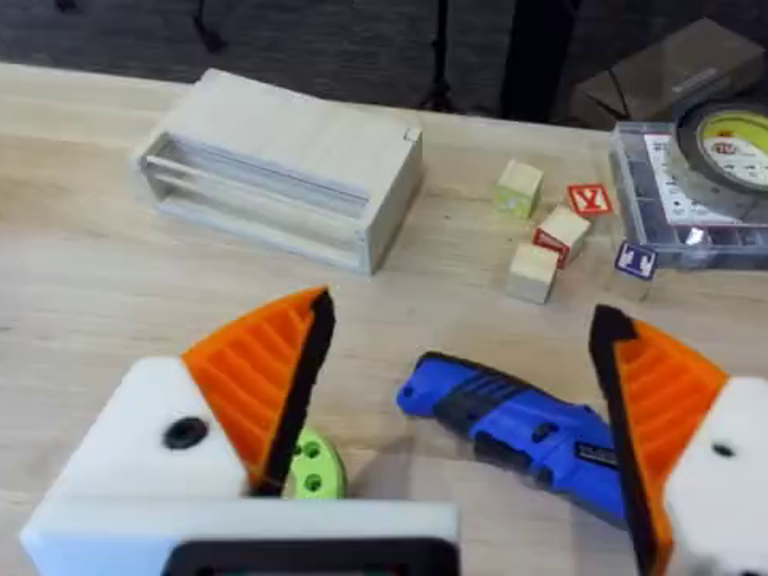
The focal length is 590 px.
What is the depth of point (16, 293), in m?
0.41
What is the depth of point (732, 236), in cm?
43.5
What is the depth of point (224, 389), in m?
0.15
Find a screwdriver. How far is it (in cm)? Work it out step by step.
Location: (522, 429)
Endpoints: (509, 469), (547, 393)
Apparent span = √((547 − 509)² + (469 − 393)²) = 85 px
Physical span ≈ 5.2 cm
Depth = focal length × physical span ÷ apparent span = 590 × 5.2 ÷ 85 = 36.1 cm
